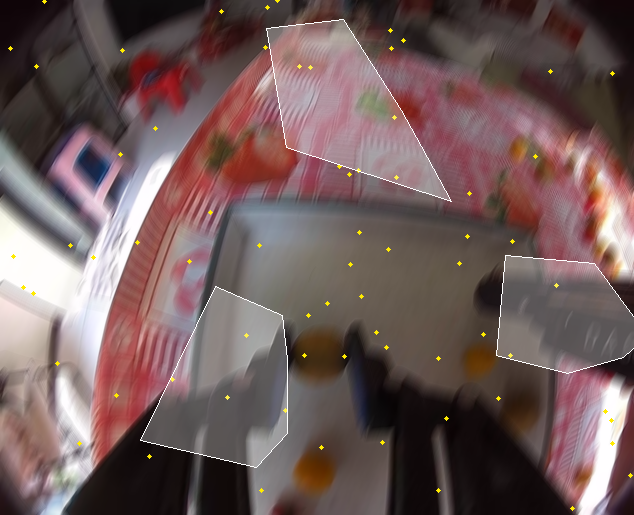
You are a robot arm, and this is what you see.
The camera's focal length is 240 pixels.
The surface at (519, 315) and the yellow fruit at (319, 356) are 3.9 in apart.
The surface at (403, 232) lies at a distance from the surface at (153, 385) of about 7.3 in.
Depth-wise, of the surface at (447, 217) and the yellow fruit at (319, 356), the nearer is the yellow fruit at (319, 356).
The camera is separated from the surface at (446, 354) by 5.1 in.
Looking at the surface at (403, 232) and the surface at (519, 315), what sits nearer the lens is the surface at (519, 315).
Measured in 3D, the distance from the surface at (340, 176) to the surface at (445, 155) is 4.6 in.
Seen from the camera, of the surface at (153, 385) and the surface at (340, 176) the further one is the surface at (340, 176).
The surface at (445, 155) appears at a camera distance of 7.9 in.
